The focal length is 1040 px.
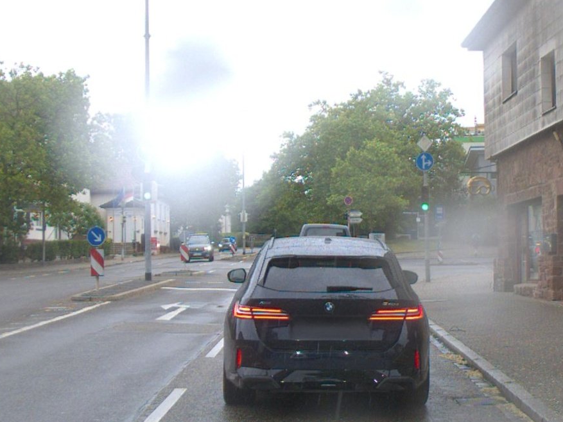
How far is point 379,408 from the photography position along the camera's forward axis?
8623mm

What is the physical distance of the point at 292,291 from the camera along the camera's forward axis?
8.62 m

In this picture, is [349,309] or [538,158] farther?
[538,158]

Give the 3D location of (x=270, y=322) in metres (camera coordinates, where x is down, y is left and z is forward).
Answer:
(0.88, 0.09, 8.58)

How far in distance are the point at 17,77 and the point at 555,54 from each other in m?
40.9

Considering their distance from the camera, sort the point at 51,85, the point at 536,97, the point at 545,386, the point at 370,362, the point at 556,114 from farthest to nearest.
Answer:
1. the point at 51,85
2. the point at 536,97
3. the point at 556,114
4. the point at 545,386
5. the point at 370,362

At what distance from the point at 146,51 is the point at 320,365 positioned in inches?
956

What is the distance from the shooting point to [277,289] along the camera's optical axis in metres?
8.70

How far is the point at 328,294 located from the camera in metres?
8.61

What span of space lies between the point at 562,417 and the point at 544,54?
13.5 metres

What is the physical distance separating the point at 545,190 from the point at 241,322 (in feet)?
47.4

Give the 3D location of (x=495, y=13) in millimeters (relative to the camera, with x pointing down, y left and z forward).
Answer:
(-4343, -4933, 23654)

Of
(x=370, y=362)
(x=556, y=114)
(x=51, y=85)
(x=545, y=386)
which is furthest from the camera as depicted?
(x=51, y=85)

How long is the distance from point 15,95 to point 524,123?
4290cm

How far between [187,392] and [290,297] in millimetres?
2382

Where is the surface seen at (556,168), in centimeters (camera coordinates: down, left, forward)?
(-83, -560, 2077)

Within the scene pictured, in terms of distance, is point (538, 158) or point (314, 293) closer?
point (314, 293)

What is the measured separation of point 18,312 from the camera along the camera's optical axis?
2022 centimetres

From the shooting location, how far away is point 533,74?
21.6m

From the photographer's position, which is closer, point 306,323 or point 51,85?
point 306,323

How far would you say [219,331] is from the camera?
28.2 ft

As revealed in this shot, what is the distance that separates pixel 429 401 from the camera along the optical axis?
334 inches

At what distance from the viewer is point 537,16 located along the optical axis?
2098 centimetres
